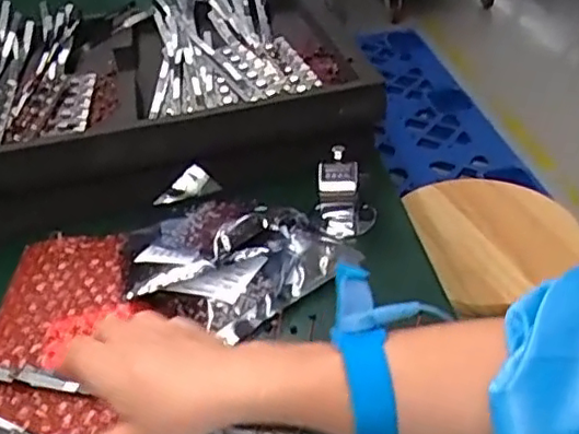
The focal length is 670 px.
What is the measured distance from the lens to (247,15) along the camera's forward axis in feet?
2.498

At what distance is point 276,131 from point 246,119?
0.026 m

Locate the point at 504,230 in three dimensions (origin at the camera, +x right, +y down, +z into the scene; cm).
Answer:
(31.6, 1.9, 96.8)

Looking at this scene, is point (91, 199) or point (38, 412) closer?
point (38, 412)

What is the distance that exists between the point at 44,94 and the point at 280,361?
423mm

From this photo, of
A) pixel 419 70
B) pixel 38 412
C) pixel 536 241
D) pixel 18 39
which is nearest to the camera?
pixel 38 412

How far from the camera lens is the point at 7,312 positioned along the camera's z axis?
0.490 metres

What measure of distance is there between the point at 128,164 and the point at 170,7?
29.2 centimetres

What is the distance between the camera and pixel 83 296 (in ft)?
1.618

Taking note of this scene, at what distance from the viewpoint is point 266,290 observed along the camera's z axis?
457mm

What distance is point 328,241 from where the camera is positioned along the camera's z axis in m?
0.501

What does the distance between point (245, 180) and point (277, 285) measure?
13.3 centimetres

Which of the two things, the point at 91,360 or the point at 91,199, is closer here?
the point at 91,360

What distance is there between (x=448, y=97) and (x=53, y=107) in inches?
62.27

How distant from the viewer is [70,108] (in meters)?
0.606

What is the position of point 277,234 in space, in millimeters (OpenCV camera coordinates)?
(-8, 13, 486)

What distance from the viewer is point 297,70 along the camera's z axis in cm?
60.4

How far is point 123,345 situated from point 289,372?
8.8cm

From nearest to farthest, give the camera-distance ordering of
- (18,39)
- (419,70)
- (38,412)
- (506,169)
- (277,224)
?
(38,412)
(277,224)
(18,39)
(506,169)
(419,70)

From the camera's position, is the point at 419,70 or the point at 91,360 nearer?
the point at 91,360

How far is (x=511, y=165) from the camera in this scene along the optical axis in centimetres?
171.9

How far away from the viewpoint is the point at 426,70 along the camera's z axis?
86.64 inches

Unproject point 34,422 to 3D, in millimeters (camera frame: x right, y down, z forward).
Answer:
(-149, 121, 408)
